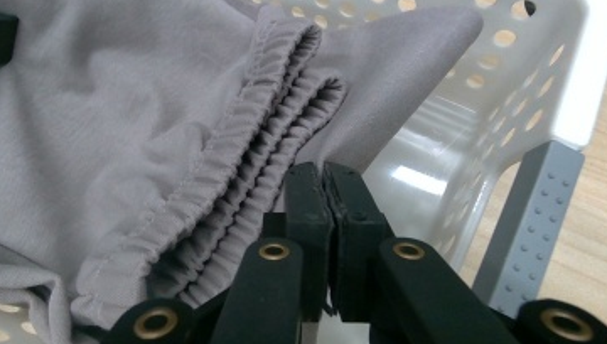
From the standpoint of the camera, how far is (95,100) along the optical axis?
19.3 cm

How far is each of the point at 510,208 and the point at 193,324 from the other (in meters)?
0.103

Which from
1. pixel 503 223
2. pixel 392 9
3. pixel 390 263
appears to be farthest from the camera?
pixel 392 9

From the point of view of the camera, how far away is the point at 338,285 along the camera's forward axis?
3.19 inches

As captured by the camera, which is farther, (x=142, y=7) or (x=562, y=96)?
(x=142, y=7)

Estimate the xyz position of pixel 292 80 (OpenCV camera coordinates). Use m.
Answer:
(-0.005, -0.041, 0.163)

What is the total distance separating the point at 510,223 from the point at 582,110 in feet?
0.144

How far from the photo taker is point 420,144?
204mm

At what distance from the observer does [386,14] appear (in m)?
0.183

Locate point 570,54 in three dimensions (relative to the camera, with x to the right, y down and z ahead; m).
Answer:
(0.092, -0.041, 0.130)

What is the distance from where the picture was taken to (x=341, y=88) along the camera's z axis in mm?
160

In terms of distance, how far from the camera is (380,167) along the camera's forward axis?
0.659 ft

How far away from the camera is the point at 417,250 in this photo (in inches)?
2.98

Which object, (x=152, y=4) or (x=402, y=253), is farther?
(x=152, y=4)

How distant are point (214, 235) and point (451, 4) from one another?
0.142 m

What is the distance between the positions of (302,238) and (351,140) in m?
0.061

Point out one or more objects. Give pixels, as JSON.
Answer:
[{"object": "elastic waistband", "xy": [263, 115]}]

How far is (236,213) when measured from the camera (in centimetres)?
15.0
